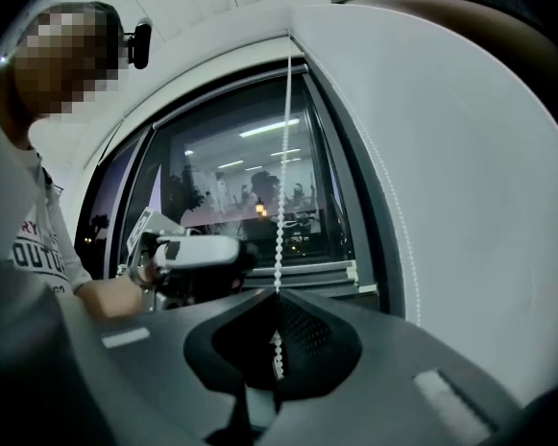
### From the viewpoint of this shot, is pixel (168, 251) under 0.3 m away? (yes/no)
Yes.

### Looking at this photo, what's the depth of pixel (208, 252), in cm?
11.4 cm.

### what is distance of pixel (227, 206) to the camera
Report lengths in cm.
36.9 cm.

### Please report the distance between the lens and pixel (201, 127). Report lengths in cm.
48.4 cm.

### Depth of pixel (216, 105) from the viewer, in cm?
49.6 cm.

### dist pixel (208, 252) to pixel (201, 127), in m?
0.612 m.

